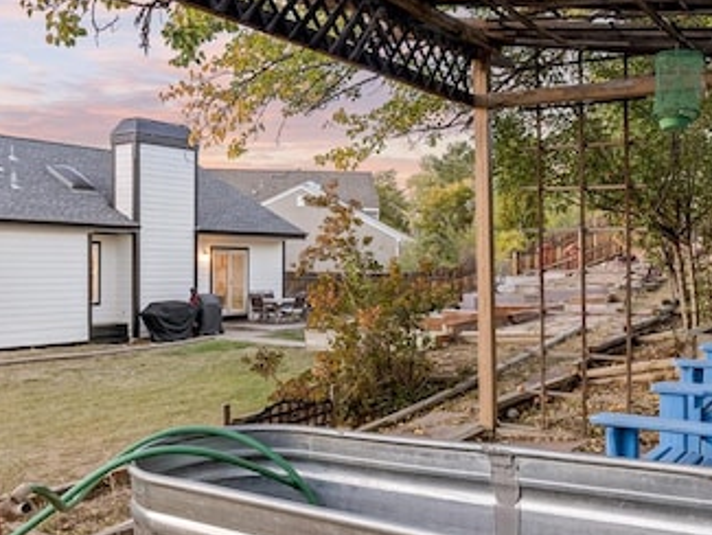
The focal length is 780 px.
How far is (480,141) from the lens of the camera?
5.91 metres

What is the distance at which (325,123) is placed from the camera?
9551 mm

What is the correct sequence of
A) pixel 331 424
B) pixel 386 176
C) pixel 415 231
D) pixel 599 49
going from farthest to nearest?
pixel 386 176 > pixel 415 231 > pixel 331 424 > pixel 599 49

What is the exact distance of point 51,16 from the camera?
444 cm

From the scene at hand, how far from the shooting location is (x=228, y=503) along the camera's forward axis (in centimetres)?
194

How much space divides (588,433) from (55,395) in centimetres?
632

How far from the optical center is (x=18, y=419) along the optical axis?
25.4 ft

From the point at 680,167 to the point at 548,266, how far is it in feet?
35.2

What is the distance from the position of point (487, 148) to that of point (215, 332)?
1117 cm

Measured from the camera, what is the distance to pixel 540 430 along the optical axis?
18.9 ft

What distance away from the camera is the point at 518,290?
17.6 meters

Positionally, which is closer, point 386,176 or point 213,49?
point 213,49

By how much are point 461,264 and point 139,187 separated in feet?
39.7

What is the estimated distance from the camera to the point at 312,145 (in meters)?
19.6

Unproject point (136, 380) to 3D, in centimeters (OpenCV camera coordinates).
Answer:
(-295, 152, 1036)

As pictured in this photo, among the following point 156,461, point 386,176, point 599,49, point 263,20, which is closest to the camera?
point 156,461

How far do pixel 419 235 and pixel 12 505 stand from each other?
2577 cm

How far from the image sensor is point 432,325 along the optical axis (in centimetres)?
1261

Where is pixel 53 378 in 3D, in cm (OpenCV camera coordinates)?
(-418, 153, 1063)

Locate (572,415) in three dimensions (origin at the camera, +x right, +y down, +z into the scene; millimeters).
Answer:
(1827, 1251, 6558)

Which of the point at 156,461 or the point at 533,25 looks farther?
the point at 533,25

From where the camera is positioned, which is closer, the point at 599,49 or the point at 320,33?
the point at 320,33

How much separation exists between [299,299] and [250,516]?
60.0ft
